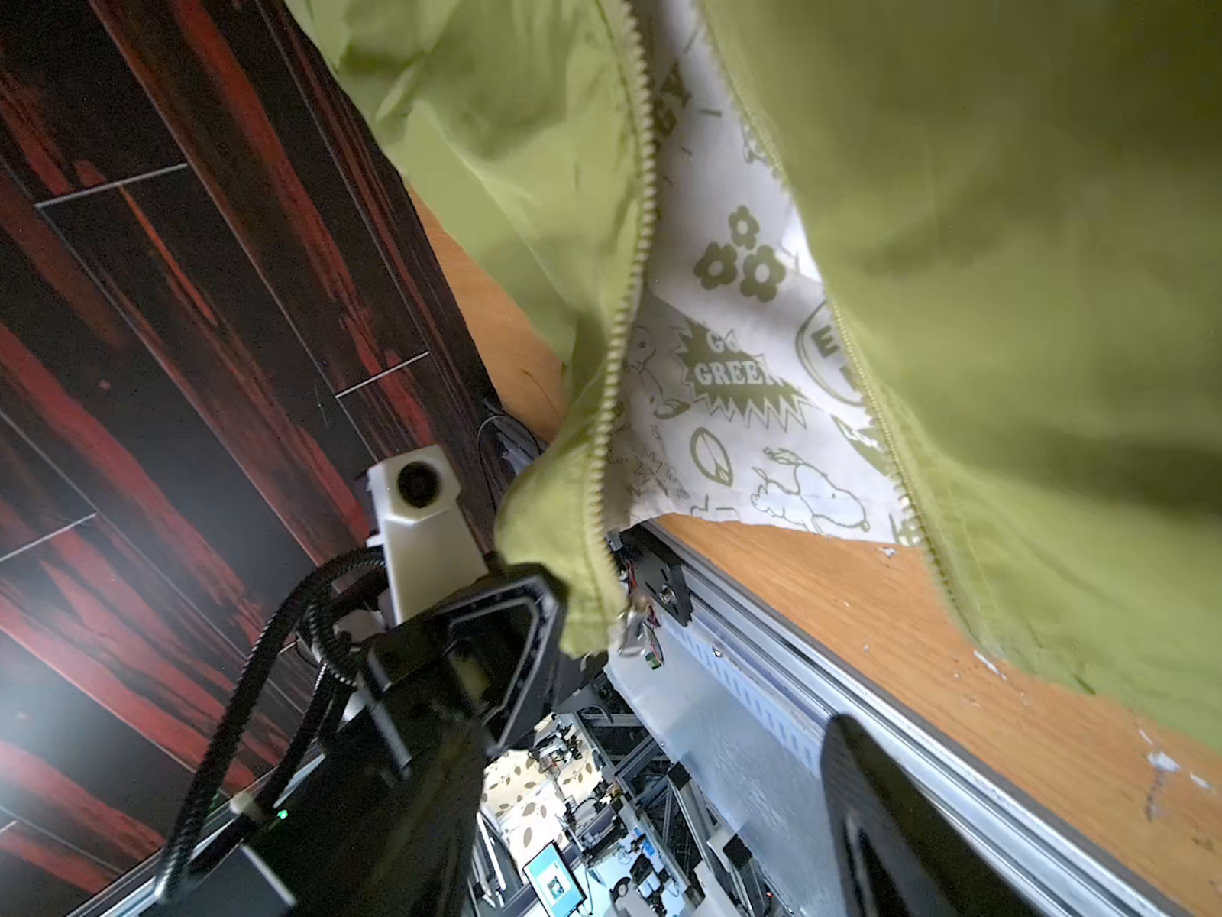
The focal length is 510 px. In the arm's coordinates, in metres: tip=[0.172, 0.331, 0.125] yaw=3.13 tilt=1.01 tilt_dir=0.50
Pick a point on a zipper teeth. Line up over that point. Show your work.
Zipper teeth: at (639, 81)
Spot straight below the gripper: (960, 468)
Offset right in the picture ~ -0.114 m
Offset up in the picture ~ 0.057 m
Picture right, in the arm's axes = (cos(yaw), sin(yaw)) = (cos(3.13), sin(3.13)) = (-1.000, 0.012)
Picture up, in the arm's axes = (-sin(yaw), cos(yaw)) = (-0.012, -1.000)
Move = offset right * picture right + offset up * picture up = -0.114 * (-1.000, 0.012) + 0.057 * (-0.012, -1.000) = (0.113, -0.058) m
Target = tip + move = (0.172, 0.331) + (0.113, -0.058) = (0.285, 0.273) m
Distance to move = sqrt(0.113**2 + (-0.058)**2) = 0.127 m
Lined up to begin with (within 0.02 m)? 0.127 >= 0.02, so no
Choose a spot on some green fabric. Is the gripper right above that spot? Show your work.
Green fabric: at (1077, 183)
Spot straight below the gripper: (960, 468)
Offset right in the picture ~ -0.008 m (as if seen from straight overhead; perspective puts the point's pixel right of the landing spot)
Offset up in the picture ~ 0.071 m
Picture right, in the arm's axes = (cos(yaw), sin(yaw)) = (cos(3.13), sin(3.13)) = (-1.000, 0.012)
Picture up, in the arm's axes = (-sin(yaw), cos(yaw)) = (-0.012, -1.000)
Move = offset right * picture right + offset up * picture up = -0.008 * (-1.000, 0.012) + 0.071 * (-0.012, -1.000) = (0.007, -0.071) m
Target = tip + move = (0.172, 0.331) + (0.007, -0.071) = (0.179, 0.260) m
Distance to move = sqrt(0.007**2 + (-0.071)**2) = 0.071 m
Lined up (within 0.02 m)? 0.071 >= 0.02, so no
